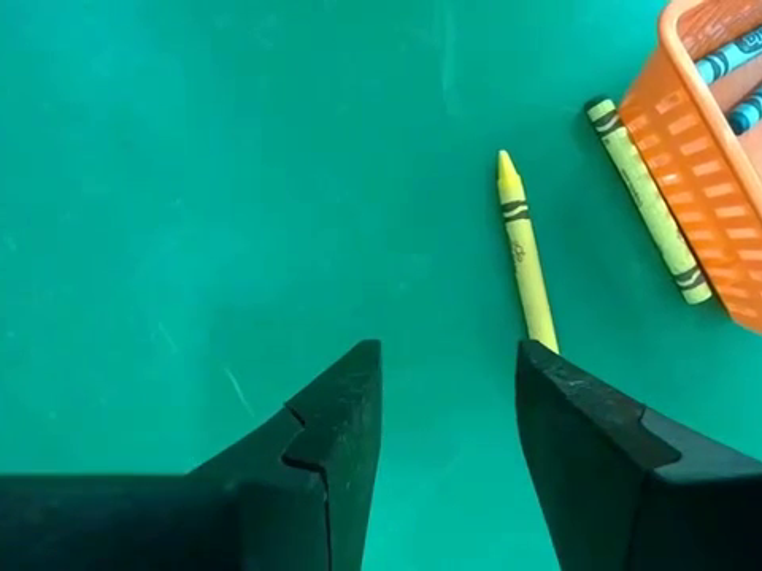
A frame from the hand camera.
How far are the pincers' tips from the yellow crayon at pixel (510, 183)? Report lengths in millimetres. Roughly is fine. 85 millimetres
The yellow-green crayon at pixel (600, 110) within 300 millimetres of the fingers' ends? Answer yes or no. yes
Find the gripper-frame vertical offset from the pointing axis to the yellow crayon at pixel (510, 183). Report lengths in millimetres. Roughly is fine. up: 26 millimetres
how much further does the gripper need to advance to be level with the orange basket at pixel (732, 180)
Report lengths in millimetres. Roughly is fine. 38 millimetres
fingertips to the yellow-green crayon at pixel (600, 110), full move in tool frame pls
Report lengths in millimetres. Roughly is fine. right: 55 millimetres; up: 49 millimetres; forward: 88 millimetres
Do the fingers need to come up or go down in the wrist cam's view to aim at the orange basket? up
